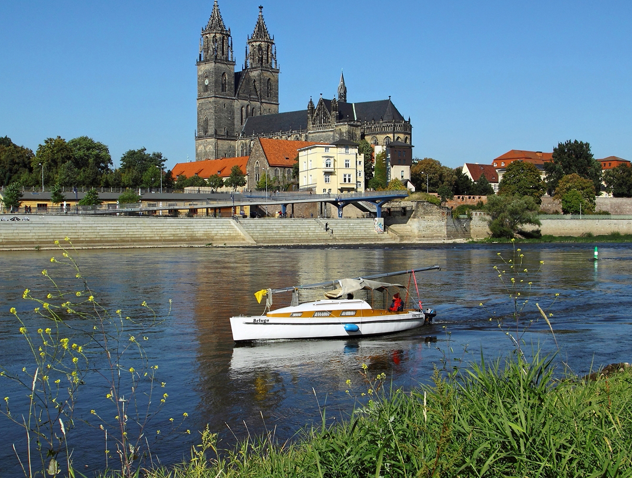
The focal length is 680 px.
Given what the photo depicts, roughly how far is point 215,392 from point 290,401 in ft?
6.06

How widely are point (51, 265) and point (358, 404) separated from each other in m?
37.4

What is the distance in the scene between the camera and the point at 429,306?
94.3ft

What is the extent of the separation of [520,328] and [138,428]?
50.1ft

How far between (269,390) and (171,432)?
11.2ft

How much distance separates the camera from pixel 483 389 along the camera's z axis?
837 cm

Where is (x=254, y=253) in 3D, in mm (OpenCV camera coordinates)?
(-5755, 1363, 63722)

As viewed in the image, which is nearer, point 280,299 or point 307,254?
point 280,299

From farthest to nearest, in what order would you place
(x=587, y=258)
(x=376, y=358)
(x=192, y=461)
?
(x=587, y=258)
(x=376, y=358)
(x=192, y=461)

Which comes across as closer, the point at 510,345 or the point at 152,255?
the point at 510,345

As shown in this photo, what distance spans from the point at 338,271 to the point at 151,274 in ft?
38.1

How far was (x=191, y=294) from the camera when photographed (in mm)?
32165

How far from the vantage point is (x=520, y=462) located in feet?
21.7

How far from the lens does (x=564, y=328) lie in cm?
2335

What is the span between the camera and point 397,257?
58.0m

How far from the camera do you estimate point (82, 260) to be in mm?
51927

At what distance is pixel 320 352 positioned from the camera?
20129 millimetres

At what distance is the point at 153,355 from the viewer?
61.4 feet

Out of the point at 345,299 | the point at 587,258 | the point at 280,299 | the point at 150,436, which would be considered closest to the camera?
the point at 150,436

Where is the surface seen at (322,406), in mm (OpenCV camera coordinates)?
(127, 3456, 14027)

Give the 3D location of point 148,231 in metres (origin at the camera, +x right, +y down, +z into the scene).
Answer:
(-17.83, -0.85, 71.94)

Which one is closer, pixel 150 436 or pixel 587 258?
pixel 150 436

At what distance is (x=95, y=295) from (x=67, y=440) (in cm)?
1933
